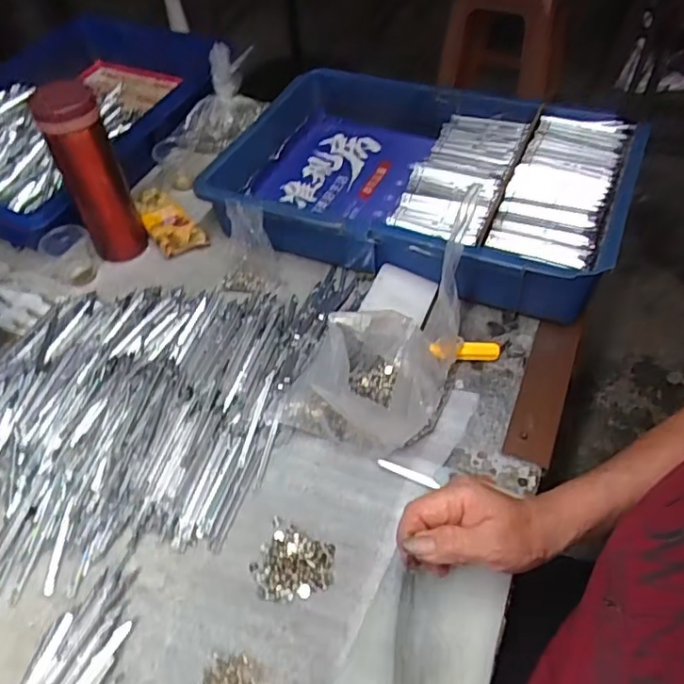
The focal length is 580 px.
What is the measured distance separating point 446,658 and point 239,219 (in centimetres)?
42.7

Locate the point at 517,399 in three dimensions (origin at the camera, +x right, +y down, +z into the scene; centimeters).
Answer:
(15.1, 5.0, 49.7)

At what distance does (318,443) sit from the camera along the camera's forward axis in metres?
0.484

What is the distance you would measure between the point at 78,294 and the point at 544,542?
519 mm

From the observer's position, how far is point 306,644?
39.0 cm

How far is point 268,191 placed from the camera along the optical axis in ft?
2.309

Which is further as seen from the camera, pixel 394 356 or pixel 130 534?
pixel 394 356

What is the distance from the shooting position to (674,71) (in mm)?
1518

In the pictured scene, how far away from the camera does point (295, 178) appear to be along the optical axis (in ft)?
2.368

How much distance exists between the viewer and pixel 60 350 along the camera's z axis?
54.7 cm

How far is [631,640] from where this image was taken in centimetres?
27.2

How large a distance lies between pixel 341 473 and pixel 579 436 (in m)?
0.844

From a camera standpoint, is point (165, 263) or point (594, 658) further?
point (165, 263)

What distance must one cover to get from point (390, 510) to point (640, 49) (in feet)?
4.915

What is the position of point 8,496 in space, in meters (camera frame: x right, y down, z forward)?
(-0.267, 0.124, 0.464)

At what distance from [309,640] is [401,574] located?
0.251ft

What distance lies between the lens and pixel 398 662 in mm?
374

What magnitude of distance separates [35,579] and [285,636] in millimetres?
196

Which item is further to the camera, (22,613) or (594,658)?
(22,613)

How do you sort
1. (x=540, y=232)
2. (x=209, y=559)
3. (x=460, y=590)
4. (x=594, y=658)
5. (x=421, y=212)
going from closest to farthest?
(x=594, y=658)
(x=460, y=590)
(x=209, y=559)
(x=540, y=232)
(x=421, y=212)

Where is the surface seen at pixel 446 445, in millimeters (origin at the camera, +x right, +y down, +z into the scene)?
(86, 85, 476)

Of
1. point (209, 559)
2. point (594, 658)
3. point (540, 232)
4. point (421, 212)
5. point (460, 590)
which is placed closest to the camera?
point (594, 658)

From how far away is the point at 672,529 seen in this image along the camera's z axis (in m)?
0.280
